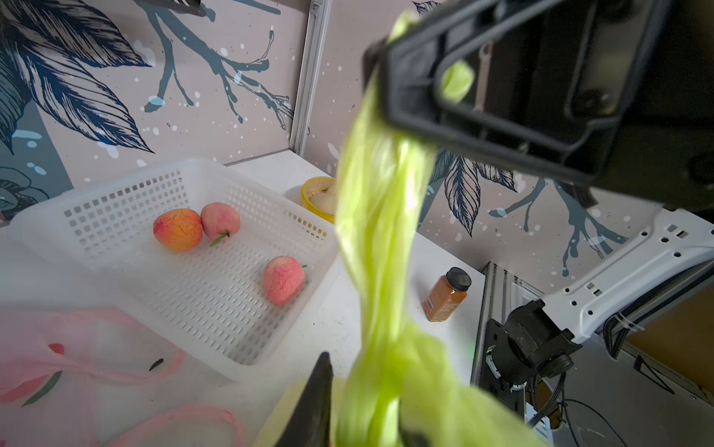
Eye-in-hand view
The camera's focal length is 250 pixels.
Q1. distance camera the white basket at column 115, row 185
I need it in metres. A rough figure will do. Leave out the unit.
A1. 0.37

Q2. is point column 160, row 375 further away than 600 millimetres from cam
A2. no

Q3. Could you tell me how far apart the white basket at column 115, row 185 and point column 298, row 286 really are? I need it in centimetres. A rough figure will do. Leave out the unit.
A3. 30

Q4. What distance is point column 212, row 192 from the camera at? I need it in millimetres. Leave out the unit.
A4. 509

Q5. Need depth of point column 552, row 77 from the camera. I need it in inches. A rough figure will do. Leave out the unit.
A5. 3

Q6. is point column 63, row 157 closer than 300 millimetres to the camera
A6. no

